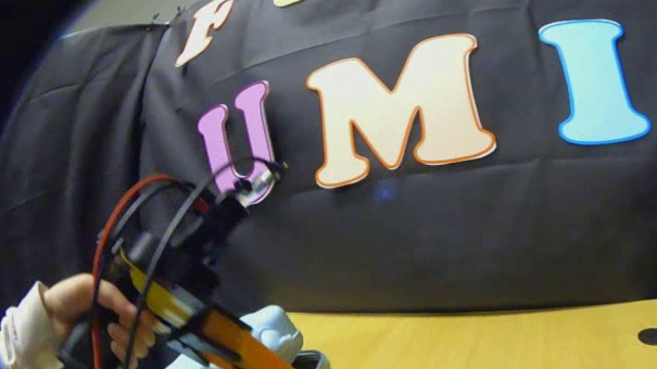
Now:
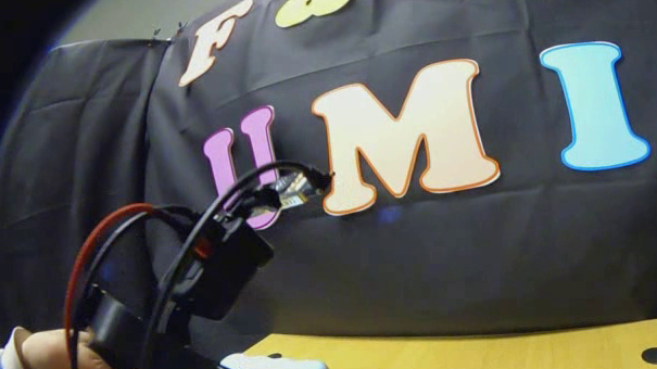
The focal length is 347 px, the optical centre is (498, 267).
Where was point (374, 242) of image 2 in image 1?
[367, 216]
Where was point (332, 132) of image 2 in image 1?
[326, 106]
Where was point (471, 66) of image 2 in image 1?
[469, 41]
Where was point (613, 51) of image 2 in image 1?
[614, 29]
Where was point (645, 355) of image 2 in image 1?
[642, 336]
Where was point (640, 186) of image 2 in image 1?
[639, 162]
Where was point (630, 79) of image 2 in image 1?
[631, 56]
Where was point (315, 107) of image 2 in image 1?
[310, 82]
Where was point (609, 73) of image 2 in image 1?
[610, 49]
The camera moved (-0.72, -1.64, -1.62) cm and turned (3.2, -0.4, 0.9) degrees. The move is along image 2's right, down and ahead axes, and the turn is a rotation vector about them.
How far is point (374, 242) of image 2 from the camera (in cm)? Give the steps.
Match in image 1: (367, 216)
Lens distortion: too large to triangulate
Estimated depth ≈ 68.9 cm
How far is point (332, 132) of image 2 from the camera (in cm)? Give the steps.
Match in image 1: (326, 106)
Lens distortion: too large to triangulate
Estimated depth ≈ 62.2 cm
